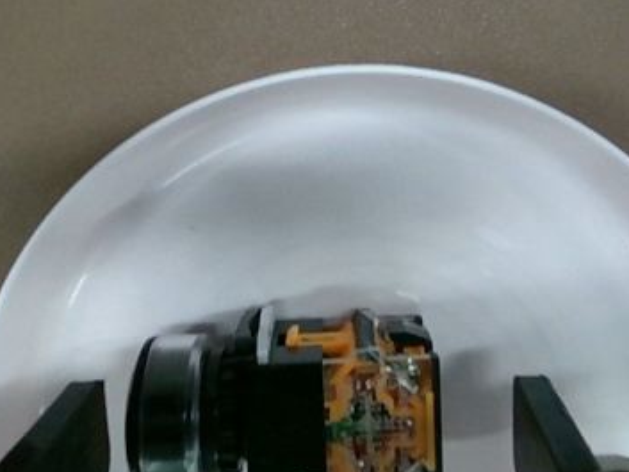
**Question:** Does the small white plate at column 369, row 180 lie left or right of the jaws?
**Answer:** right

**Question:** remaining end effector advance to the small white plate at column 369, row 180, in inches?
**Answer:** 0.3 in

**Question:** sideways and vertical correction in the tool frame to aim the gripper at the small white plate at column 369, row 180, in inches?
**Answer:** right: 0.6 in, then up: 1.9 in

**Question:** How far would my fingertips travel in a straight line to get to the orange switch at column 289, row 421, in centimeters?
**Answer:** 1.9 cm

